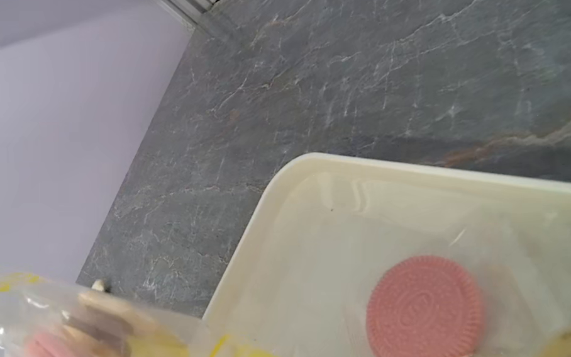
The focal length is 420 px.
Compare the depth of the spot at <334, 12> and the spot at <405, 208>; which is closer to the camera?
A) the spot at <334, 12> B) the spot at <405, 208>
B

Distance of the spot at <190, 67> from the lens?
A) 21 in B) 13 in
A

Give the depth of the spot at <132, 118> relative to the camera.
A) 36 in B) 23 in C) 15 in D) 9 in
B

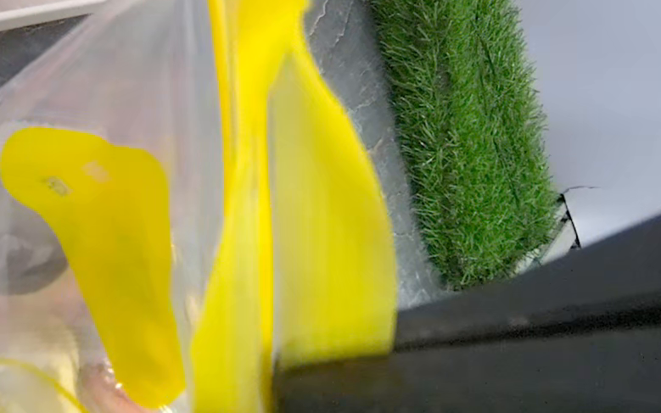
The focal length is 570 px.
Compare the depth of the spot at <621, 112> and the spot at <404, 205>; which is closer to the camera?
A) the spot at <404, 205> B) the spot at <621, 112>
A

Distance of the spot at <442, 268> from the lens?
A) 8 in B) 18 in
B

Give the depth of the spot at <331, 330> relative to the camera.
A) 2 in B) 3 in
B

